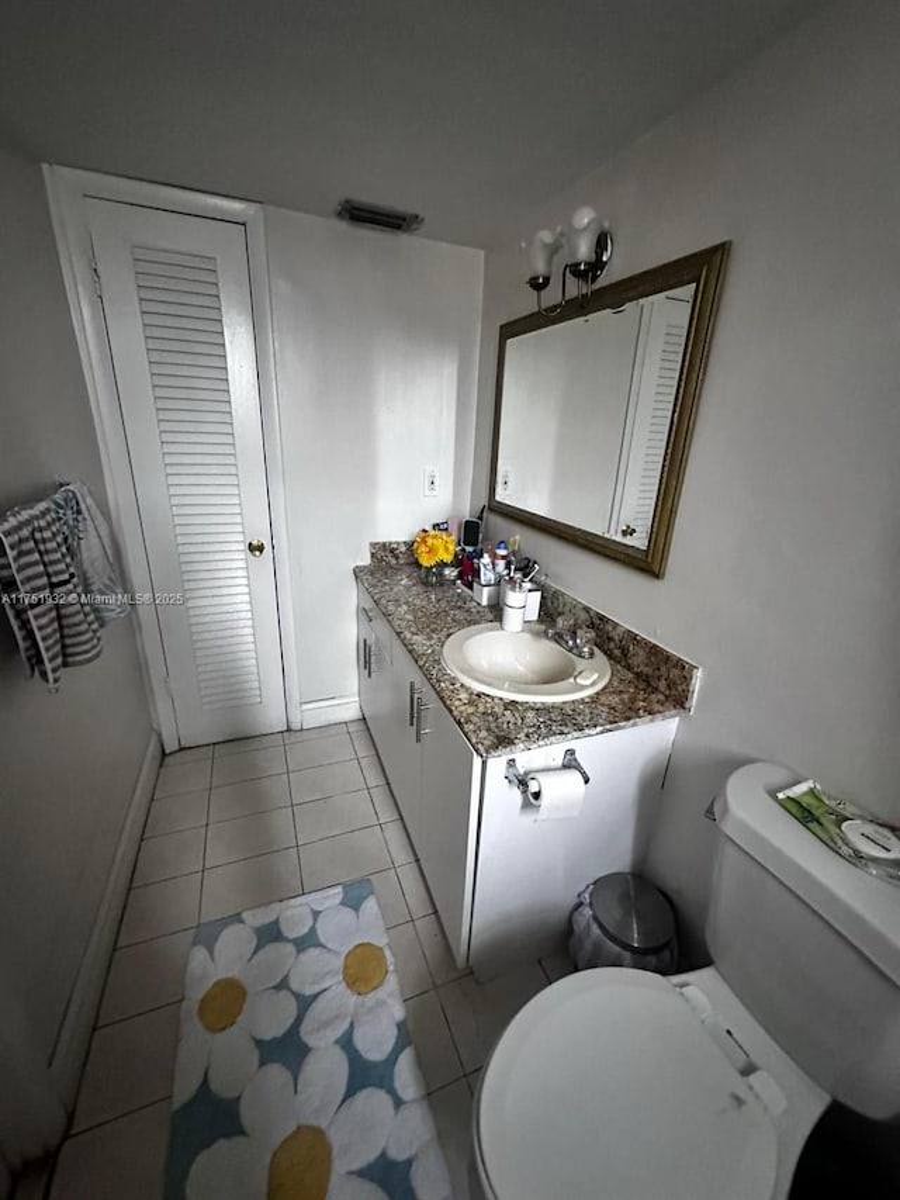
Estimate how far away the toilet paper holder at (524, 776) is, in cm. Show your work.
Opposite edges: (506, 776), (583, 766)
Physical size ≈ 16.7 cm
Size in pixels = sqrt((583 - 506)^2 + (776 - 766)^2) = 78 px
Focal length ≈ 470 px
Distance = focal length * physical size / size in pixels = 470 * 16.7 / 78 = 100.6 cm
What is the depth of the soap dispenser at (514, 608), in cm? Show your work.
Opposite edges: (515, 576), (513, 633)
Physical size ≈ 17.9 cm
Size in pixels = sqrt((515 - 513)^2 + (633 - 576)^2) = 57 px
Distance = focal length * physical size / size in pixels = 470 * 17.9 / 57 = 147.6 cm
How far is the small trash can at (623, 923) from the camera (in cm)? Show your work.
Opposite edges: (567, 927), (678, 927)
Physical size ≈ 27.2 cm
Size in pixels = 678 - 567 = 111 px
Distance = focal length * physical size / size in pixels = 470 * 27.2 / 111 = 115.2 cm
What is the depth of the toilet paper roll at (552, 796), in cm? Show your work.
Opposite edges: (525, 793), (585, 793)
Physical size ≈ 12.4 cm
Size in pixels = 585 - 525 = 60 px
Distance = focal length * physical size / size in pixels = 470 * 12.4 / 60 = 97.1 cm
